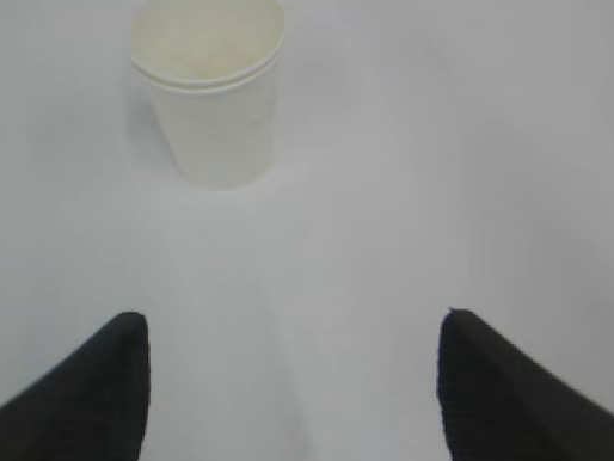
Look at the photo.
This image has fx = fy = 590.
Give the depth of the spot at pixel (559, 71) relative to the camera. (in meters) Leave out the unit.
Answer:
0.365
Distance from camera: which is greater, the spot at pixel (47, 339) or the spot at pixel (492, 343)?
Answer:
spot at pixel (47, 339)
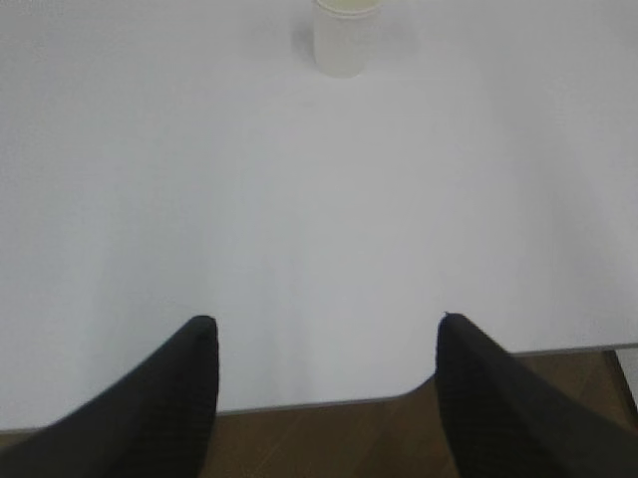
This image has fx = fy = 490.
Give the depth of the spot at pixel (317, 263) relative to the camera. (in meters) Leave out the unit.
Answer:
0.396
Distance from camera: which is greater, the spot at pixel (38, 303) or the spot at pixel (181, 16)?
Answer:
spot at pixel (181, 16)
